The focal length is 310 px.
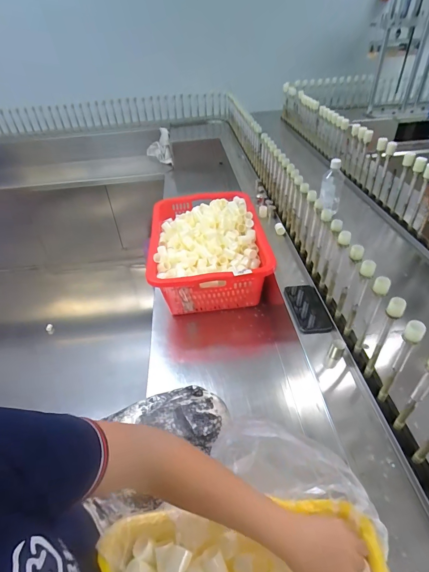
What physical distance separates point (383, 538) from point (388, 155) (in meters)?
1.007

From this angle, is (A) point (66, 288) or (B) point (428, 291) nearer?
(B) point (428, 291)

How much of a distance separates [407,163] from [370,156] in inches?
8.49

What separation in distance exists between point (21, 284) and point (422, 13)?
9.238 ft

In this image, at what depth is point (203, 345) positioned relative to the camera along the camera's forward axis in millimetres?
923

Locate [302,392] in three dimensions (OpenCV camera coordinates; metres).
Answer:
(0.222, 0.269, 0.793)

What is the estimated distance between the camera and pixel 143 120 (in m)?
2.091

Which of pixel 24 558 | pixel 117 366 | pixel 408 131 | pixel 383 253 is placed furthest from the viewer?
pixel 117 366

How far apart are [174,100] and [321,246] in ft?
5.271

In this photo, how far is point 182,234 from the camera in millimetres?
949

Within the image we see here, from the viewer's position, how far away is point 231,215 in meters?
1.053

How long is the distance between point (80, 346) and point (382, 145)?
2296 millimetres

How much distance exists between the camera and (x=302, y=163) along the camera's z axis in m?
1.730

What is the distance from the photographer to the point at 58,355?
2.380 metres

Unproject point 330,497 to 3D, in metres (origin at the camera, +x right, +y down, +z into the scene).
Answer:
(0.166, 0.304, 0.453)

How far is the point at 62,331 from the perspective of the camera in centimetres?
237.6

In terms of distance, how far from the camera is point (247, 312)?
948mm

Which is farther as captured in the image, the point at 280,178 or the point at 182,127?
the point at 182,127

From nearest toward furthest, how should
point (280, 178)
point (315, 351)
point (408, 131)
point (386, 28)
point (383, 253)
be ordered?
point (315, 351) < point (280, 178) < point (383, 253) < point (386, 28) < point (408, 131)

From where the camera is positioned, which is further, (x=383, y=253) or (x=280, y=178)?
(x=383, y=253)

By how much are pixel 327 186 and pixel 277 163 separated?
177 mm

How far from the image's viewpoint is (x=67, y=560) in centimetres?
23.2

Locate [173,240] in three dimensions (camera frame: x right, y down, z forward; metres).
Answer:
(-0.126, -0.139, 0.960)
